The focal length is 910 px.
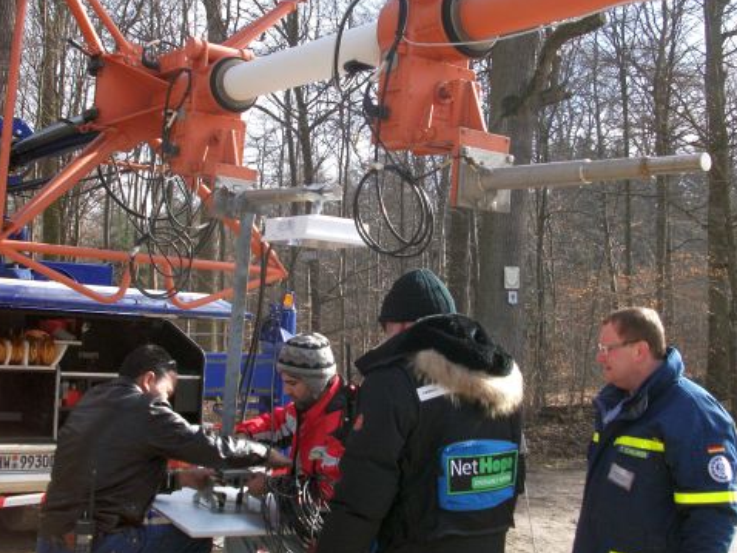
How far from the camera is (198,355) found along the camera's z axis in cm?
743

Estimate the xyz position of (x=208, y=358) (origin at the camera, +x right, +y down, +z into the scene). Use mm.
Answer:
(-1391, 712, 7843)

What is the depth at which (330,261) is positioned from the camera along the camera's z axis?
33.2m

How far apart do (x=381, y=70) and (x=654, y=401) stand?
160cm

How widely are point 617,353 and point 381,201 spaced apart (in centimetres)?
109

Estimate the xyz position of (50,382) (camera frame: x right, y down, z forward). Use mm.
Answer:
(-2440, 816, 6842)

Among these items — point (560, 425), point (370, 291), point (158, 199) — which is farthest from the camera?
point (370, 291)

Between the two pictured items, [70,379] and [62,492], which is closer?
[62,492]

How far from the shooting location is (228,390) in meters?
4.13

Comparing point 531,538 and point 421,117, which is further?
point 531,538

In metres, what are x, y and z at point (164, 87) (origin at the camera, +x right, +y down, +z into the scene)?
(-1.20, -1.12, 5.26)

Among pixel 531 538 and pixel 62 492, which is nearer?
pixel 62 492

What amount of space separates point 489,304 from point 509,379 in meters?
7.75

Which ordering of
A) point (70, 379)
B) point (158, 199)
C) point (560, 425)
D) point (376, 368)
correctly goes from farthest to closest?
point (560, 425) → point (70, 379) → point (158, 199) → point (376, 368)

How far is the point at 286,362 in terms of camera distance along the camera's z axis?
453cm

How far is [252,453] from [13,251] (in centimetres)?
203

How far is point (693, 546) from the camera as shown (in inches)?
122

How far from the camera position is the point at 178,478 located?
4417 mm

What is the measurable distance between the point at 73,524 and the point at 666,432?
8.01 feet

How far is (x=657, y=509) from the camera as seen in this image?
10.7 feet

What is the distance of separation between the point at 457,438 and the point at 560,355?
24.3 m

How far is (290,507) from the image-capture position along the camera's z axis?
12.6 feet

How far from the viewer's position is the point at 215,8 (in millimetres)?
15843
